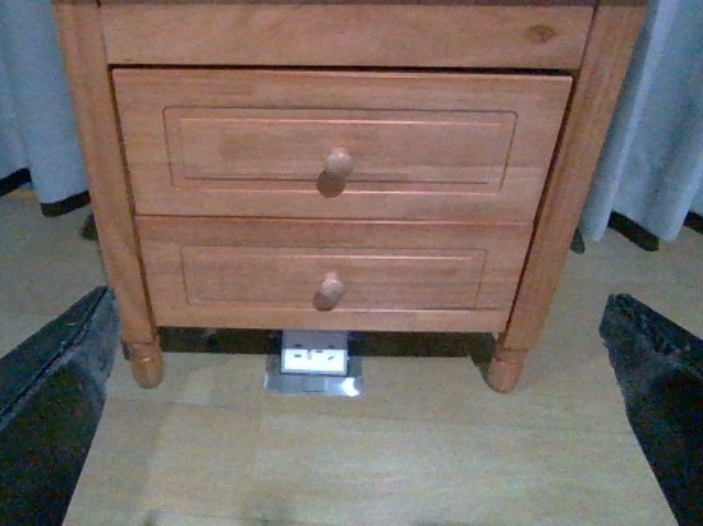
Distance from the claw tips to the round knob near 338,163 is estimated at 40.4 cm.
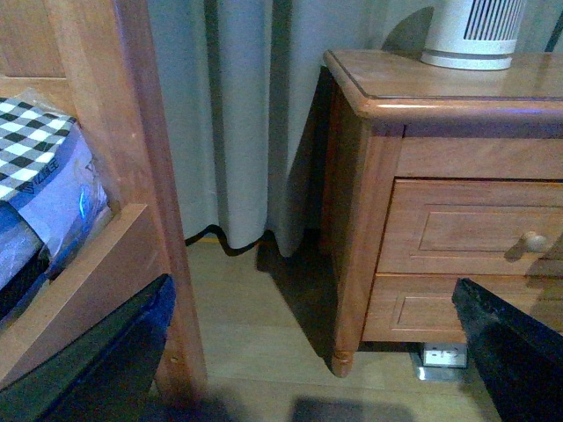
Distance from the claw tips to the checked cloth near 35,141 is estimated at 26.7 cm.
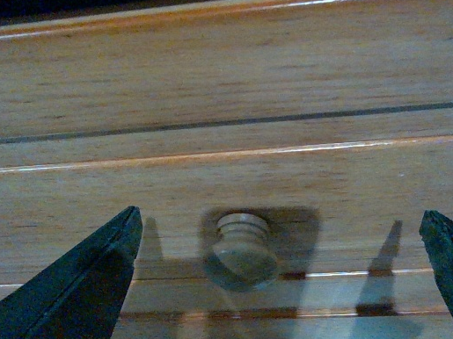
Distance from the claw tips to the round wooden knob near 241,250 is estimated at 1.5 cm.
